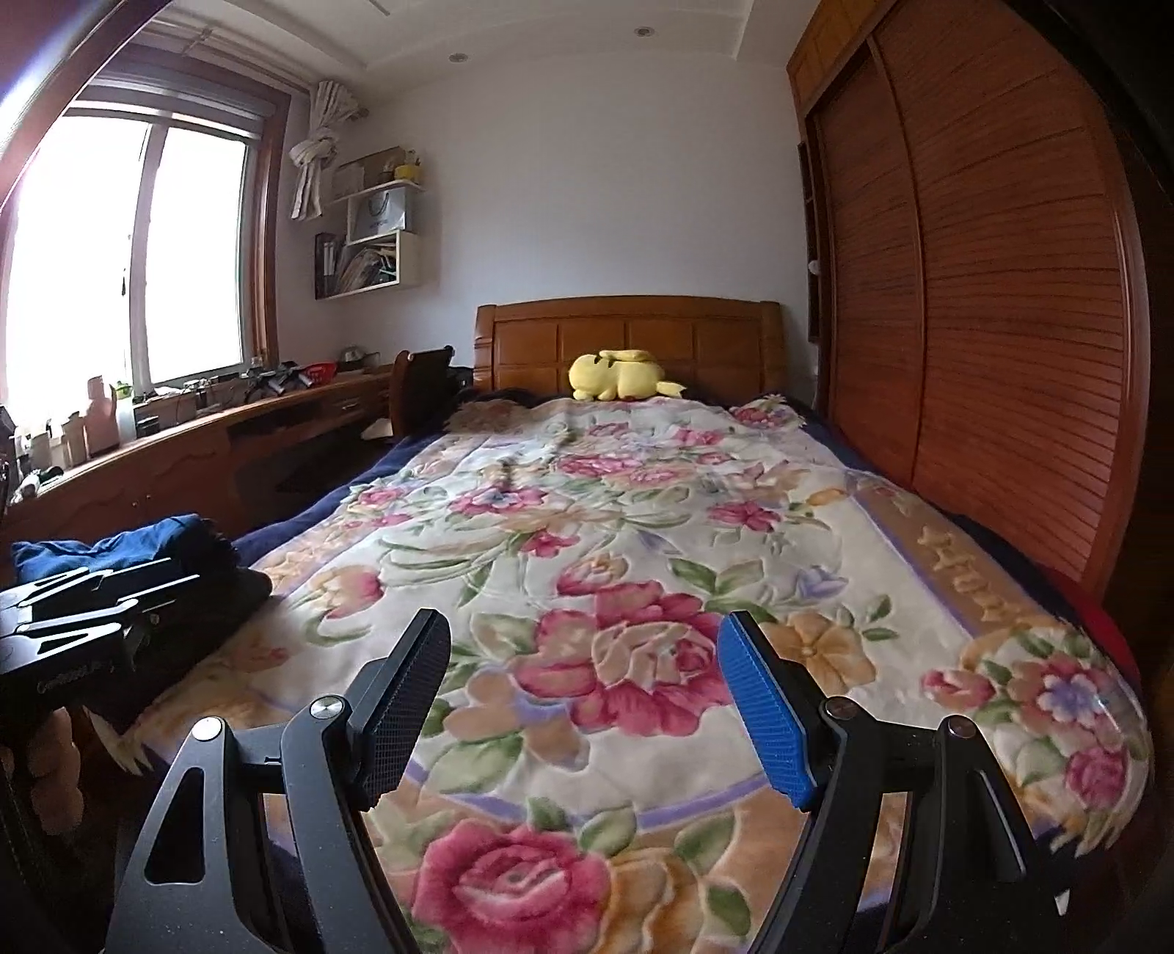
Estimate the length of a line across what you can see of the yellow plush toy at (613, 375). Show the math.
True span ≈ 37.6 cm
Edge pixels: (569, 375), (663, 375)
Span in pixels = 663 − 569 = 94 px
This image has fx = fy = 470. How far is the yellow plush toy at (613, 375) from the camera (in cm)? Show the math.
Distance from the camera = focal length × true span / span in pixels = 470 × 37.6 / 94 = 188.0 cm
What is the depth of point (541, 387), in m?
2.000
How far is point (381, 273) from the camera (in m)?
1.838
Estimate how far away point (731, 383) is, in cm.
190.2
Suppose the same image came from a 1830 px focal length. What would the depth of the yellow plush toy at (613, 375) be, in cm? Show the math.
Distance from the camera = focal length × true span / span in pixels = 1830 × 37.6 / 94 = 732.0 cm
